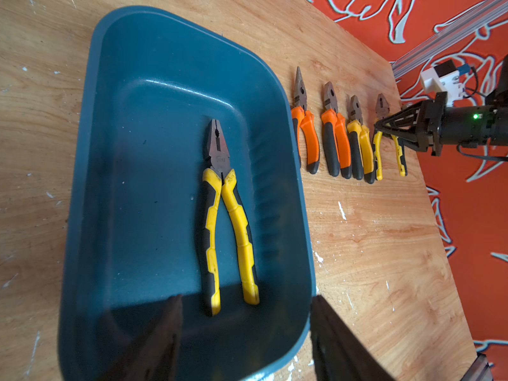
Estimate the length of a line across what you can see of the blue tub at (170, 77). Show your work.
Real span ≈ 16.7 cm
Opposite edges: (72, 190), (304, 210)
Span in pixels = √((304 − 72)² + (210 − 190)²) = 233 px
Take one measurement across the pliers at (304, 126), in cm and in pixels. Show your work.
Real span ≈ 15.0 cm
Opposite edges: (295, 75), (313, 174)
Span in pixels = √((313 − 295)² + (174 − 75)²) = 101 px
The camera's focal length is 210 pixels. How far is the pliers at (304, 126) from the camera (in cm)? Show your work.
Depth = focal length × real span ÷ span in pixels = 210 × 15.0 ÷ 101 = 31.2 cm
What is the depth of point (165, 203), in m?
0.189
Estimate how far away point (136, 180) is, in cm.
18.1
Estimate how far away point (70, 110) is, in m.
0.171
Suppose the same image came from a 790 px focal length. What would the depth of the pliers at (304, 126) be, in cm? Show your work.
Depth = focal length × real span ÷ span in pixels = 790 × 15.0 ÷ 101 = 117.3 cm
